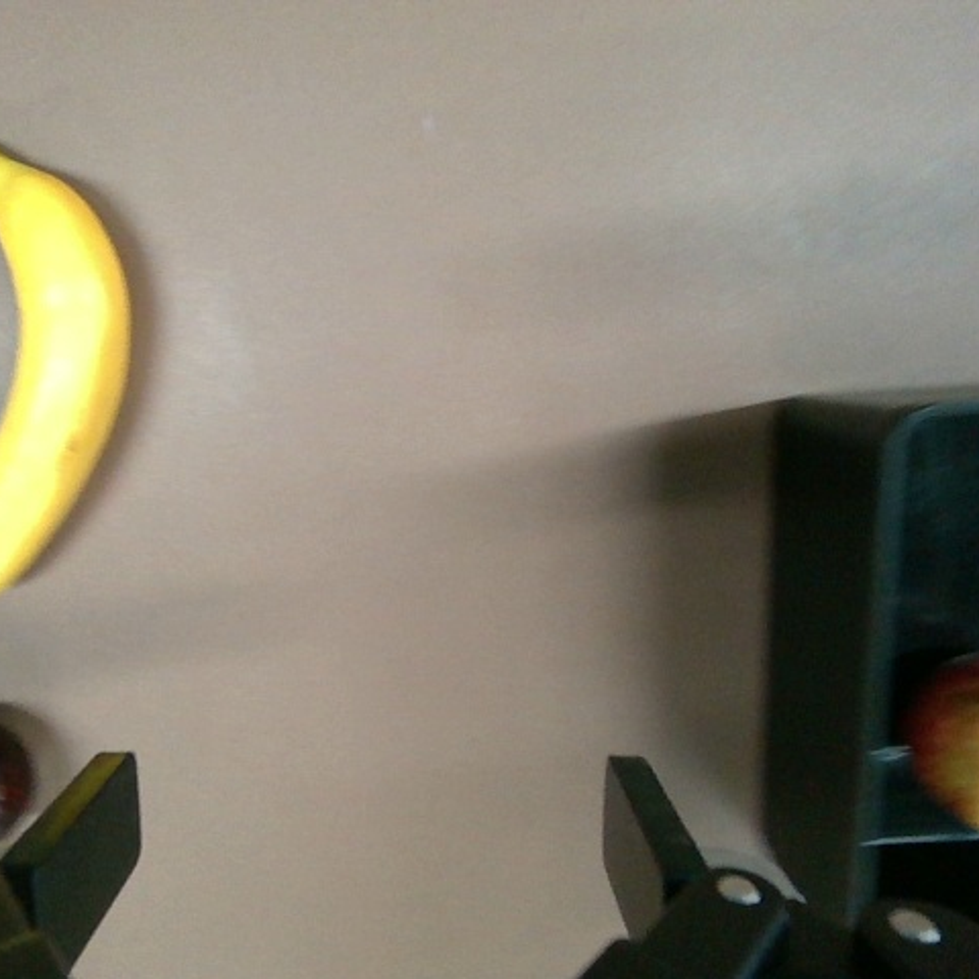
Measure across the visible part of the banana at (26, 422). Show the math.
Actual size ≈ 16.2 cm
Edge pixels: (18, 577), (40, 172)
Apparent size = √((40 - 18)² + (577 - 172)²) = 406 px
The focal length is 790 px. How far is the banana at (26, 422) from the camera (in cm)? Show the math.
Depth = focal length · actual size / apparent size = 790 · 16.2 / 406 = 31.5 cm
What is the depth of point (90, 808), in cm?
12.9
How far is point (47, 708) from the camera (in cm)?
37.1
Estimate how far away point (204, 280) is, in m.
0.325
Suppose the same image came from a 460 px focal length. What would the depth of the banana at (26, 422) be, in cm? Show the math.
Depth = focal length · actual size / apparent size = 460 · 16.2 / 406 = 18.4 cm
